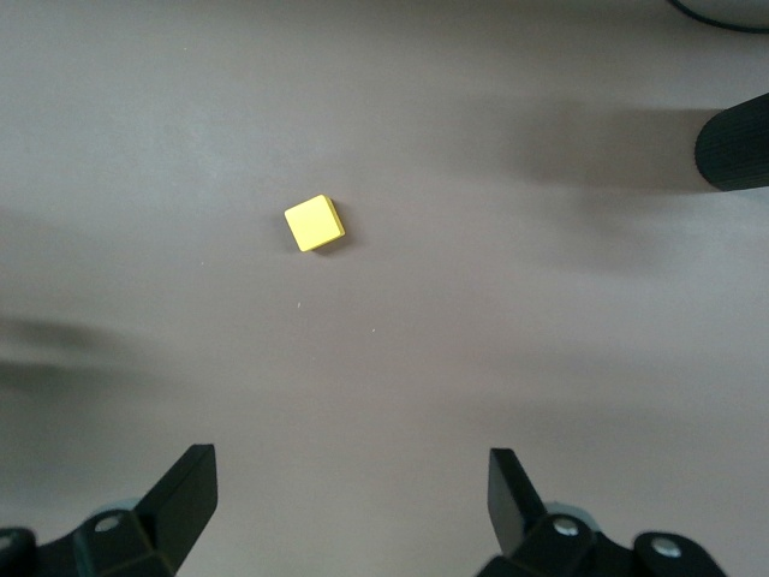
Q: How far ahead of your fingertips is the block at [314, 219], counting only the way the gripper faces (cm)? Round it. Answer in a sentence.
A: The gripper's remaining advance to be level with the block at [314, 219] is 37 centimeters.
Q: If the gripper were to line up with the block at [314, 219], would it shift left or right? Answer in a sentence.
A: With the gripper as reference, the block at [314, 219] sits to the left.
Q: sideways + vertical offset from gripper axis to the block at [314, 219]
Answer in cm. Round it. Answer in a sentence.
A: In gripper coordinates, pointing the fingers straight at the block at [314, 219] calls for a shift of 7 centimeters to the left and 10 centimeters up.
